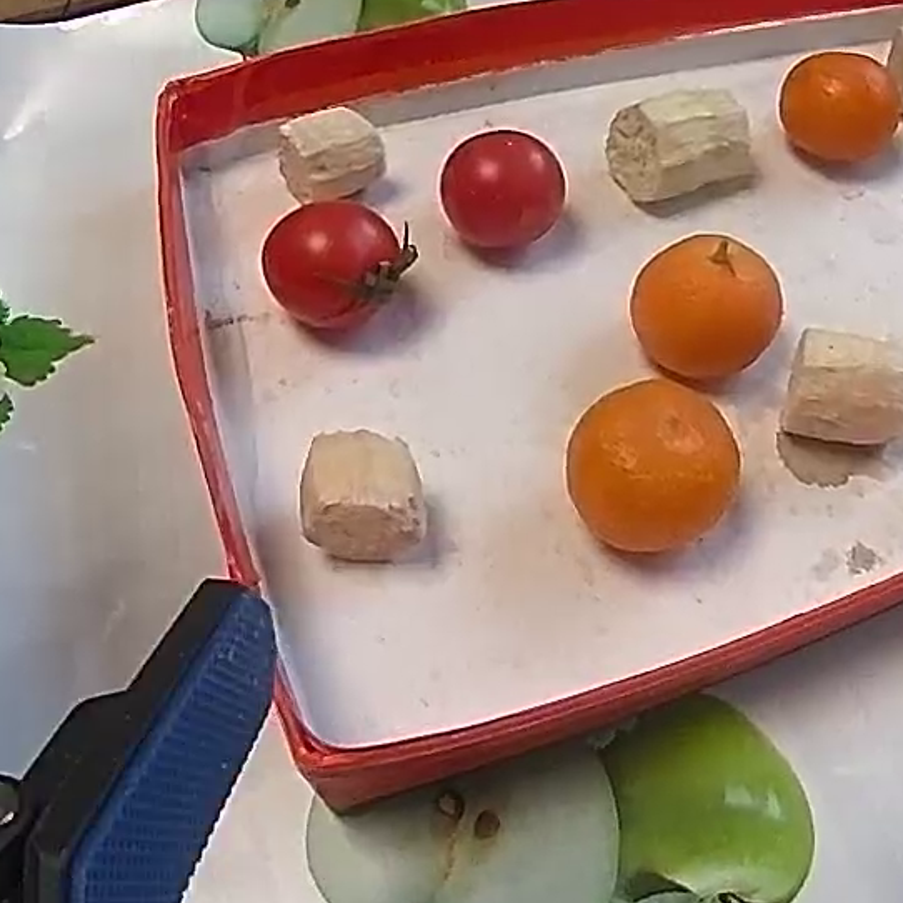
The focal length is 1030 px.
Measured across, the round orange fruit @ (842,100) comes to 0.036 m.
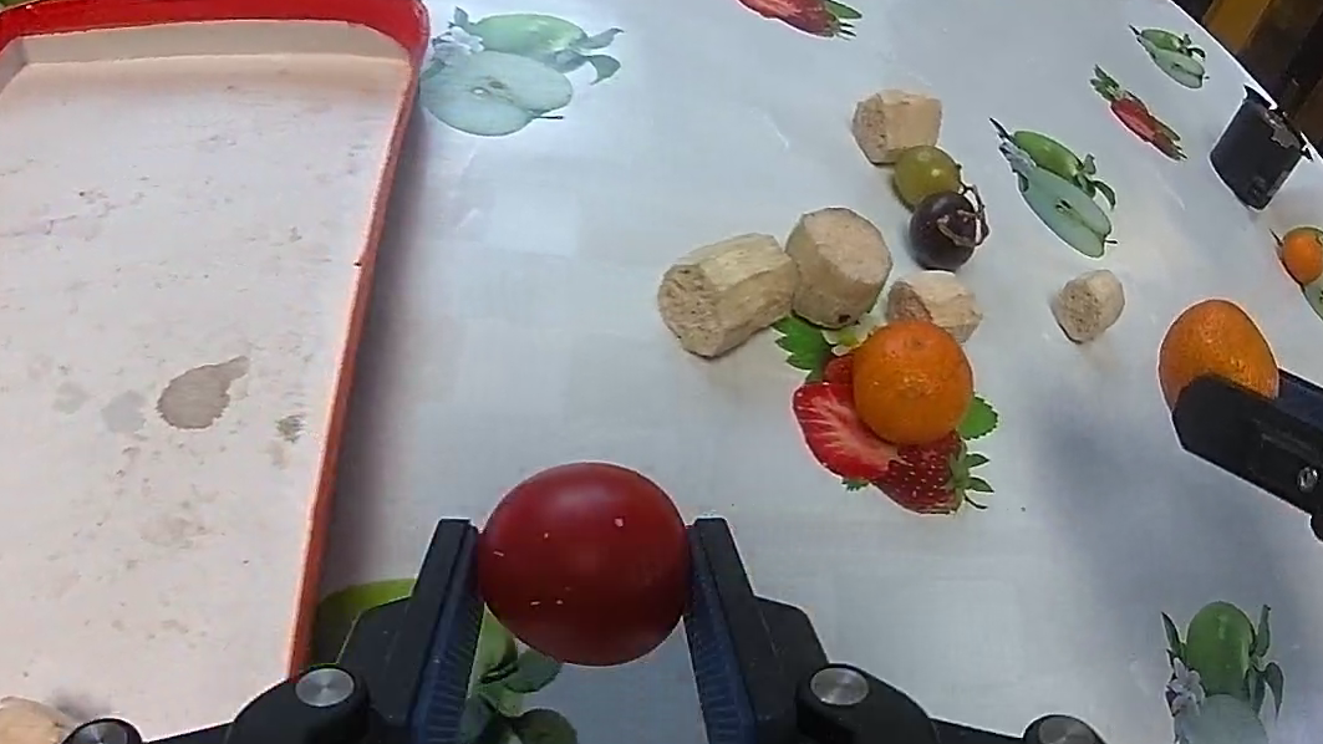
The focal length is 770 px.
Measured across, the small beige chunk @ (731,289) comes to 0.028 m.
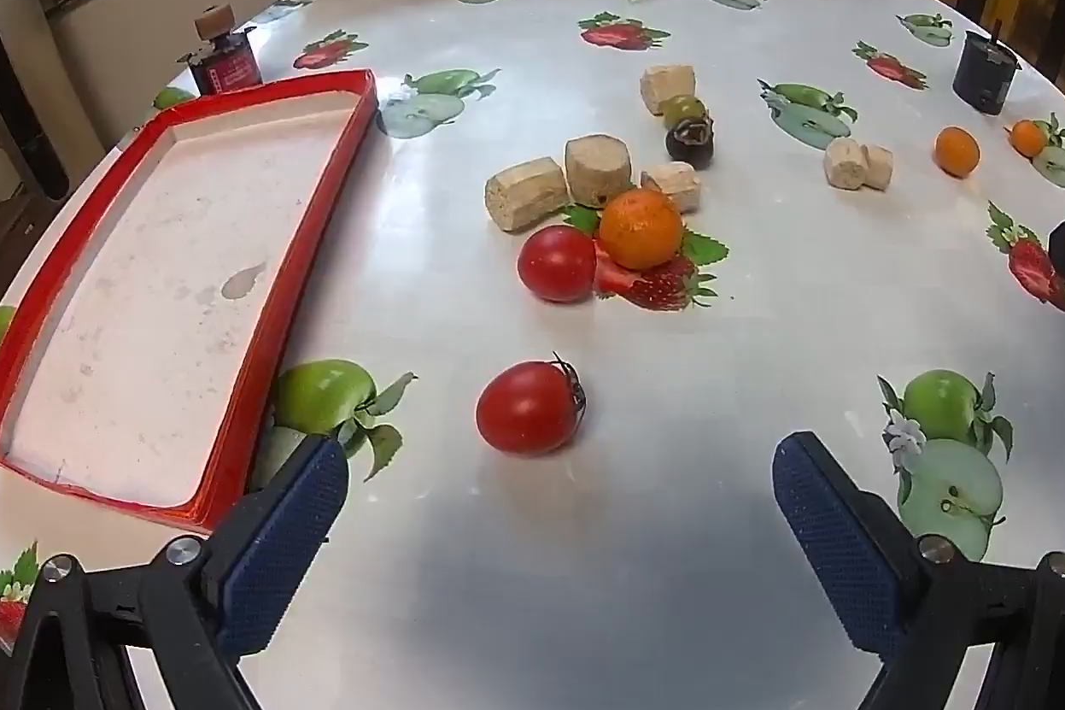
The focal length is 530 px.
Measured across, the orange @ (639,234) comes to 0.036 m.
